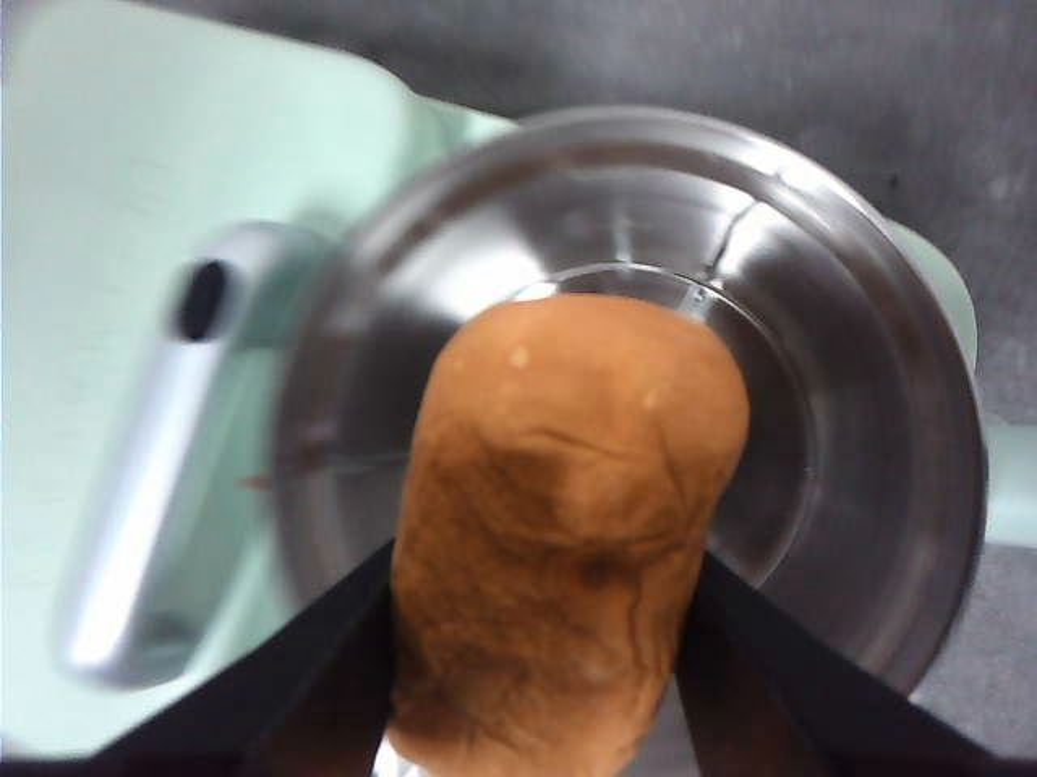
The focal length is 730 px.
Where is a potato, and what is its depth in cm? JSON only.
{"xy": [585, 416], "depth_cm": 8.9}
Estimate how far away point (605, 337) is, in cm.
9.2
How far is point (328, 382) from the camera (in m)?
0.17
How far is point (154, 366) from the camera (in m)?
0.19
